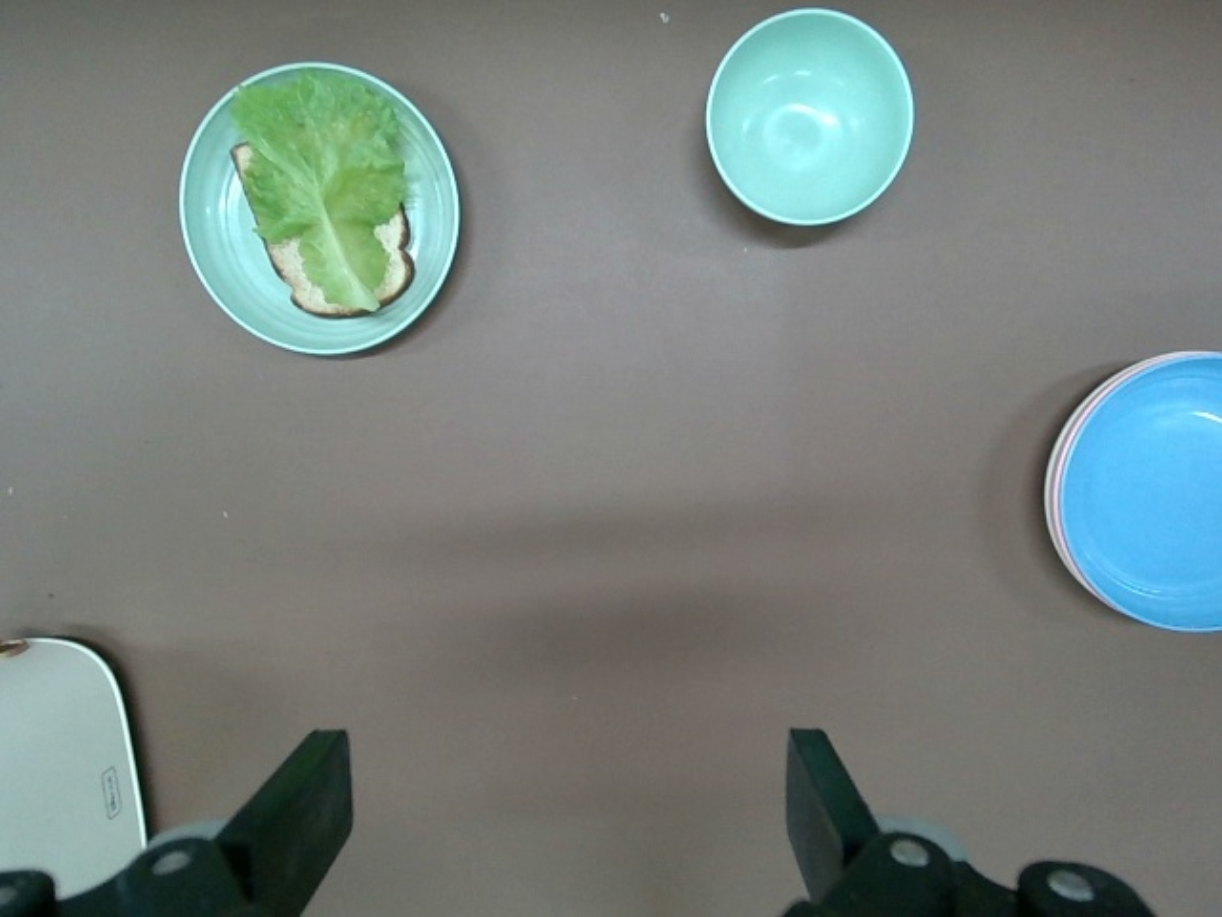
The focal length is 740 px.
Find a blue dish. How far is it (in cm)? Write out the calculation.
Pixel: (1142, 467)
Endpoints: (1141, 373), (1141, 619)
Size in pixels = 619 − 373 = 246 px
Actual size ≈ 18.1 cm
Distance from the camera = focal length × actual size / size in pixels = 740 × 18.1 / 246 = 54.4 cm
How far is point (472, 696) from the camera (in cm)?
58.7
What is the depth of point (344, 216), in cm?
51.0
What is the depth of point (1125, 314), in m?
0.540
